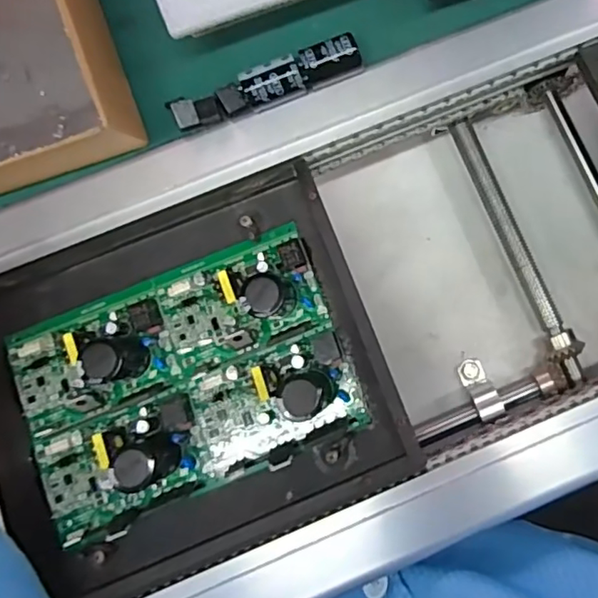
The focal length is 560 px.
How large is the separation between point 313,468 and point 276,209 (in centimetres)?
18.2

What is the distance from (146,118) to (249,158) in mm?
83

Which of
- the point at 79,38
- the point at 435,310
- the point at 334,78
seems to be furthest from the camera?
the point at 435,310

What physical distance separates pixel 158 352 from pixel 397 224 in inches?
8.77

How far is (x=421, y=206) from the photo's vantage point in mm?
501

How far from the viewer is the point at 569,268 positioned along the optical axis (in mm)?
474

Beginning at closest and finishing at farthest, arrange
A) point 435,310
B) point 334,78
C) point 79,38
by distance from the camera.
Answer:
point 79,38, point 334,78, point 435,310

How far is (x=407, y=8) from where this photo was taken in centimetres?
41.1

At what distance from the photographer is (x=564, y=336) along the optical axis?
0.44 meters

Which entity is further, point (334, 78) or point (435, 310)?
point (435, 310)

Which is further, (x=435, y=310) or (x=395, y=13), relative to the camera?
(x=435, y=310)

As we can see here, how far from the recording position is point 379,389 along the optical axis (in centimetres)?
38.9

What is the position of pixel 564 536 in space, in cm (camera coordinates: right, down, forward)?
(19.8, 17.4, 41.1)

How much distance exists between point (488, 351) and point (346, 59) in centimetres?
27.2

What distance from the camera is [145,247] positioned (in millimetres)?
439

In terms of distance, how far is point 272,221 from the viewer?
0.42 m

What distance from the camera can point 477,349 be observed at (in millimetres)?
484

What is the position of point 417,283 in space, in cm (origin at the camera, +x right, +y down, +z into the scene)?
(10.8, -1.5, 49.6)

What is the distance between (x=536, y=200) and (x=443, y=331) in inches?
5.83

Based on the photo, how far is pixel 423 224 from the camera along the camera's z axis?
49.9cm

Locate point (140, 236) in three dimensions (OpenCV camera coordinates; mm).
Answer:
(-110, -49, 436)

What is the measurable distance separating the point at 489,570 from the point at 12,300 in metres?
0.37

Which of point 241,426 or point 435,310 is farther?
point 435,310
